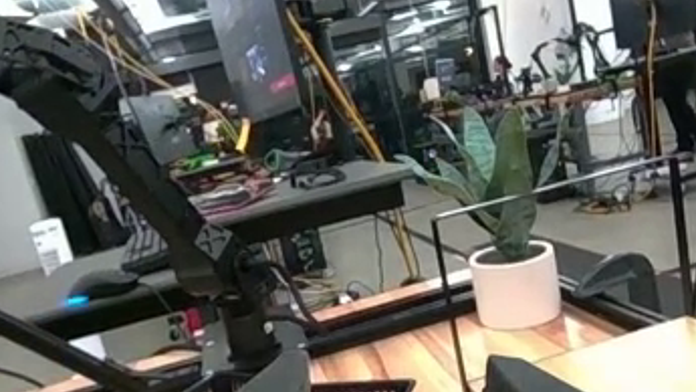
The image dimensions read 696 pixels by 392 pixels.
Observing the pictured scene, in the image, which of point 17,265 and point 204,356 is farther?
point 17,265

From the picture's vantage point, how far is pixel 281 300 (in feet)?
4.00

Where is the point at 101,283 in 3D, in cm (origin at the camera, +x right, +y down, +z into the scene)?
(-42.0, 15.1, 110.1)

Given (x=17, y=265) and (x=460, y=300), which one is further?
(x=17, y=265)

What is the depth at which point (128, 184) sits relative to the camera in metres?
0.66

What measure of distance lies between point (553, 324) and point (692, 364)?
0.18 m

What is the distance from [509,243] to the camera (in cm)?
73.4

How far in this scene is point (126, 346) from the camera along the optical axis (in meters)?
1.04

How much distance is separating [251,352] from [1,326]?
0.929 feet

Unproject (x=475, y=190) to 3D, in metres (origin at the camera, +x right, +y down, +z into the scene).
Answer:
(0.137, -0.004, 0.712)

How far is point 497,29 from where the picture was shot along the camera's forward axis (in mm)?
4977

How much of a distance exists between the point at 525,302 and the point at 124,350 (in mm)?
650

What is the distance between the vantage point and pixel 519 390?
0.285ft

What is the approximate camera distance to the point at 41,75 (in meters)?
0.57

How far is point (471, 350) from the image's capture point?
2.243ft

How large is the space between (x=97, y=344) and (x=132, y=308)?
0.08m

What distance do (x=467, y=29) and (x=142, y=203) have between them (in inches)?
181.91

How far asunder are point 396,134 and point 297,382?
4.92 metres

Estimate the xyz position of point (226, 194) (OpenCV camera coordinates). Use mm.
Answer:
(-247, 1, 1341)

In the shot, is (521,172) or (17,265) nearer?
(521,172)

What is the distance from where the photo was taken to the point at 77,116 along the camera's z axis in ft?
1.98
